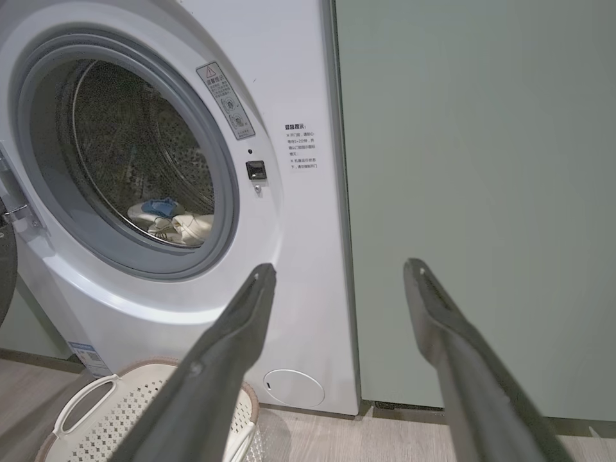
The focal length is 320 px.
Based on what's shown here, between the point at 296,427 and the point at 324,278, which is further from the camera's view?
the point at 296,427

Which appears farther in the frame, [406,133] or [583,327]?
[583,327]

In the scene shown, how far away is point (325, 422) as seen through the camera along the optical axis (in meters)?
0.59

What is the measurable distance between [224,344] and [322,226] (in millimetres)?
308

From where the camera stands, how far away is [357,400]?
1.778ft

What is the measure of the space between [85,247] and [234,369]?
577 mm

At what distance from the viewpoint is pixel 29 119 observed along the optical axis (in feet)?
1.44

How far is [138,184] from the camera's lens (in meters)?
0.60

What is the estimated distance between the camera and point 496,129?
0.28 metres

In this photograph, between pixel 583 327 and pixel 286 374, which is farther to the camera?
pixel 286 374

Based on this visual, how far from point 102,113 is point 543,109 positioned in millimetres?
616

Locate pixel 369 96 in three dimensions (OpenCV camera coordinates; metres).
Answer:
(0.059, -0.129, 0.296)

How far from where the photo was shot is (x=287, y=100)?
31.6 cm

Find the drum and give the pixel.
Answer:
(124, 128)

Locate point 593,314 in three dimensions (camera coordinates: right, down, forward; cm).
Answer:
(35.5, 10.5, 34.8)

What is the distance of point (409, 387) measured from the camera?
0.49 meters

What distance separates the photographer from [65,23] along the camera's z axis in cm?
35.5

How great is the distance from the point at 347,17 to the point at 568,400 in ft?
1.95
